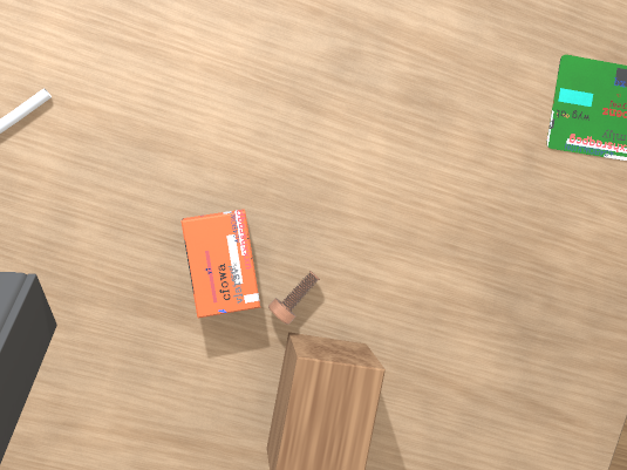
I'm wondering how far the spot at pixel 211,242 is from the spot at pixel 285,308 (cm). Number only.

5.3

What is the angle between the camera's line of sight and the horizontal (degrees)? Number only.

81

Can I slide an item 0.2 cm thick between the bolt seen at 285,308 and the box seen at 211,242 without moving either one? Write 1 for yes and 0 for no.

1

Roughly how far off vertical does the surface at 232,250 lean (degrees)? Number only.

90

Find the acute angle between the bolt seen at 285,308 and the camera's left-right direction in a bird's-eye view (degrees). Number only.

47

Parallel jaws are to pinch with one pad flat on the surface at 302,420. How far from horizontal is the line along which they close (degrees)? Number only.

90

